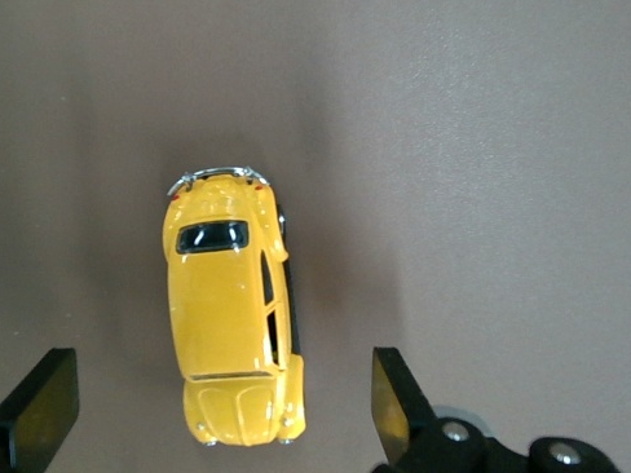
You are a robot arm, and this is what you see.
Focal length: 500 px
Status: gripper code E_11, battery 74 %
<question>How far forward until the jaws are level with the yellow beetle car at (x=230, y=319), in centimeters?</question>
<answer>About 0.9 centimeters.</answer>
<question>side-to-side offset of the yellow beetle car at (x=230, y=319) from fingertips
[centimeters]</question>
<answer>Right by 0.1 centimeters.</answer>
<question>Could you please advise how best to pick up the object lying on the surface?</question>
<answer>Grip it gently across its two long sides, taking care not to scratch its glossy finish.</answer>
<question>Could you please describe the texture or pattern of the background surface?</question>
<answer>It is a plain greyish-brown surface with a slight sheen and soft shadows.</answer>
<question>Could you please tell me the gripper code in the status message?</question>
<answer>E_11</answer>
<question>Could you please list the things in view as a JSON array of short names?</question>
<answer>["yellow toy car", "left gripper jaw", "right gripper jaw"]</answer>
